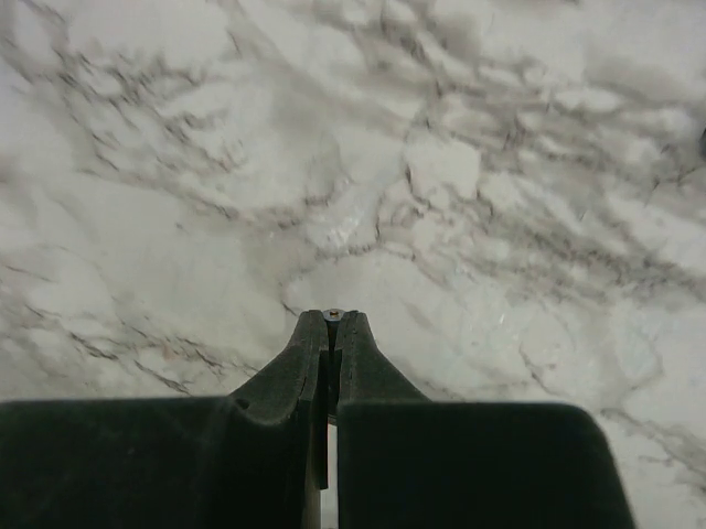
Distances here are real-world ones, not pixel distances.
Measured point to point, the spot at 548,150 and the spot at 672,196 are 6.7 cm apart.
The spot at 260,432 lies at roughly 4.2 cm from the camera.
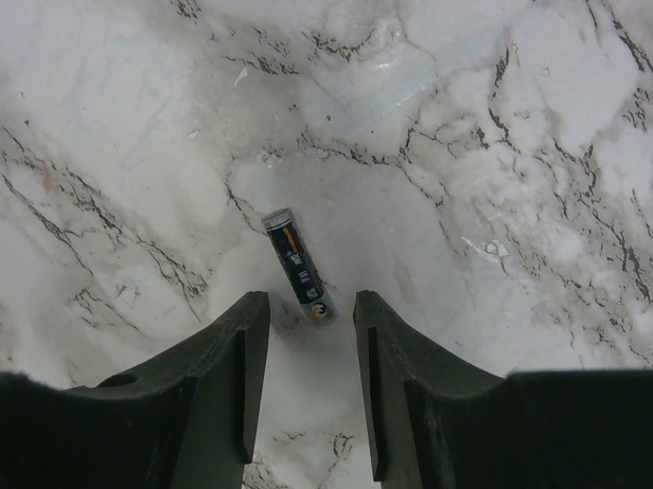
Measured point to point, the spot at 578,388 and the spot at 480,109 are 11.3 cm apart.
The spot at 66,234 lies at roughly 15.9 cm from the camera.
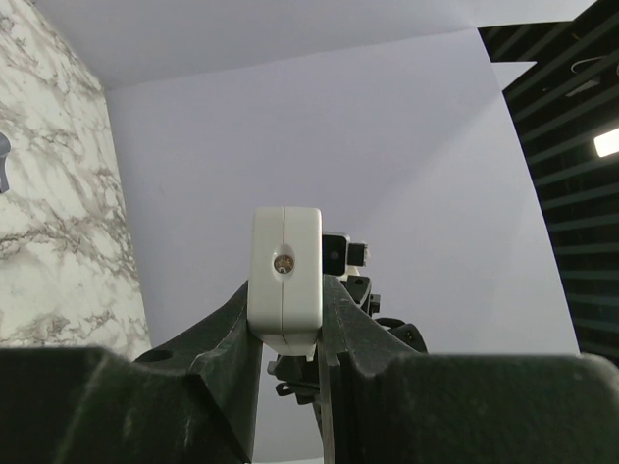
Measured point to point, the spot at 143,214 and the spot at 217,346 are 84.4 cm apart.
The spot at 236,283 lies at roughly 84.7 cm from the camera.
